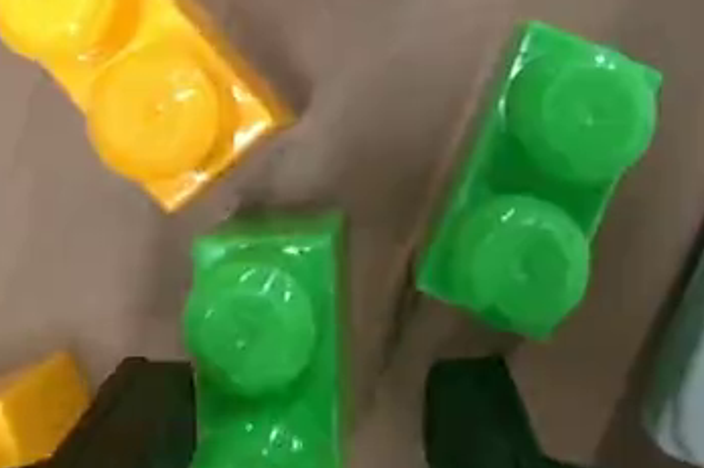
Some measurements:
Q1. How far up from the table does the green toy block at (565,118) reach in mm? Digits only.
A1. 55

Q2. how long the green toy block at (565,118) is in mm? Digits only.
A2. 56

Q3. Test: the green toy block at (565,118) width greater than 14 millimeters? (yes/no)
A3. Yes.

